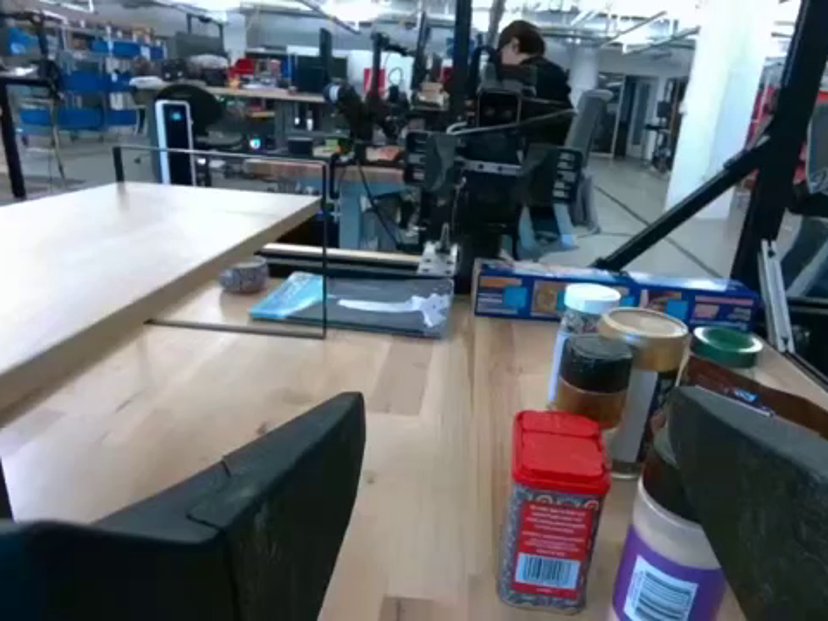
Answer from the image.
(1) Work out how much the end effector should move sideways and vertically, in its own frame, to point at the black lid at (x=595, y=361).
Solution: To line the gripper up with the black lid at (x=595, y=361) in its own frame, it should move 2.6 inches to the right and 3.3 inches down.
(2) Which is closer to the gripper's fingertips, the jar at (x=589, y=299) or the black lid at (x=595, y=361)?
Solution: Measured against the jar at (x=589, y=299) and the black lid at (x=595, y=361), the gripper tips sit closer to the black lid.
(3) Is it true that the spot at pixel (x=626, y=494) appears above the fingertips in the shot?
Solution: No.
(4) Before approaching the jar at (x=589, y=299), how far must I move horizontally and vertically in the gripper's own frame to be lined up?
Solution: To line the gripper up with the jar at (x=589, y=299) in its own frame, it should move 3.1 inches to the right and 2.8 inches down.
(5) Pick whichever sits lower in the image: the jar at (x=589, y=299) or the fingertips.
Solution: In the image, the fingertips appear lower than the jar at (x=589, y=299).
